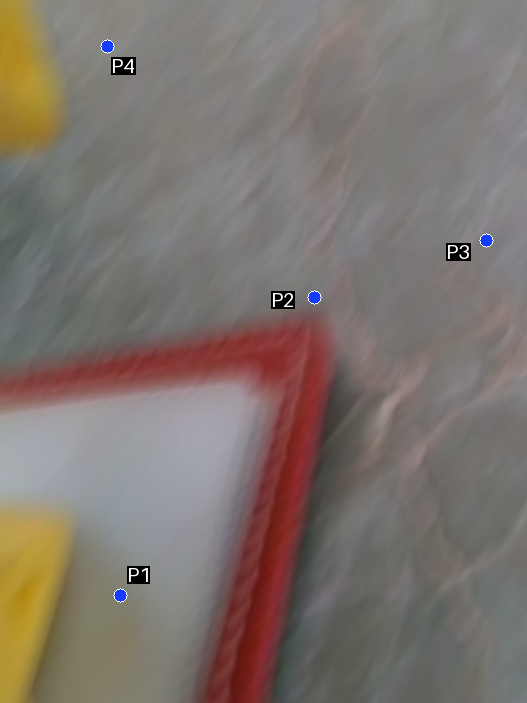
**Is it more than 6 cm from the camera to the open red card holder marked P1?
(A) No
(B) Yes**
B

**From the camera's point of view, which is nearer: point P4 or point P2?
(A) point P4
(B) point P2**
B

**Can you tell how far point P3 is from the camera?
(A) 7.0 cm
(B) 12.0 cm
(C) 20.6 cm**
B

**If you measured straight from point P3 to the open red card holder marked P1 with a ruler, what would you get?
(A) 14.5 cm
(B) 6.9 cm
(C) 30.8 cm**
B

